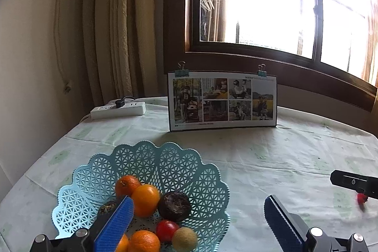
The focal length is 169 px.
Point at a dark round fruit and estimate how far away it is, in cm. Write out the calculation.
Position in the image: (174, 206)
Edges: (159, 201), (191, 211)
Span in pixels = √((191 − 159)² + (211 − 201)²) = 34 px
Physical span ≈ 4.1 cm
Depth = focal length × physical span ÷ span in pixels = 169 × 4.1 ÷ 34 = 20.4 cm
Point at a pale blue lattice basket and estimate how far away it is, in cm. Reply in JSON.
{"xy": [172, 163], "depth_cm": 25.7}
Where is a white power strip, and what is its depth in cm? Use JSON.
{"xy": [118, 110], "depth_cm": 47.3}
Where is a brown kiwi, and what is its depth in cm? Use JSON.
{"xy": [185, 239], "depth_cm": 15.0}
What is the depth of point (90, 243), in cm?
6.1
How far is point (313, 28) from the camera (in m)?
0.610
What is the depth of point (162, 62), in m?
0.788
